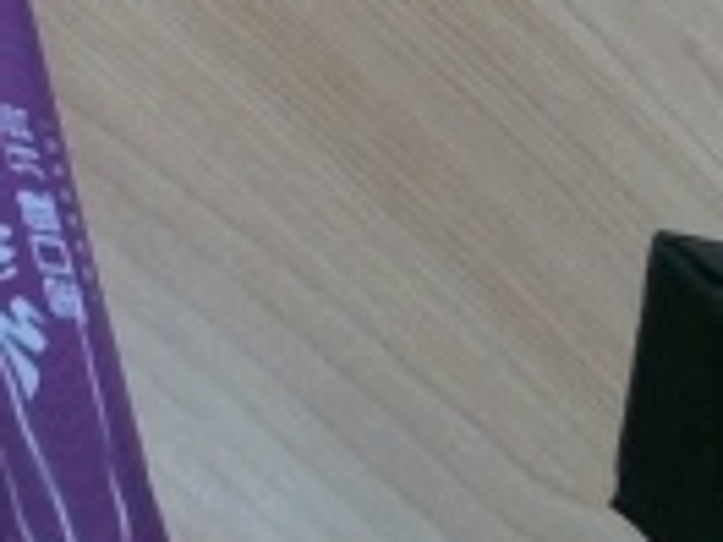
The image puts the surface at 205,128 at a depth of 0.21 metres.
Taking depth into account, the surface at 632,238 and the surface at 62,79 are 0.11 metres apart.
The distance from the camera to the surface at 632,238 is 0.24 metres.
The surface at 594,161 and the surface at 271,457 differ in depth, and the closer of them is the surface at 271,457.
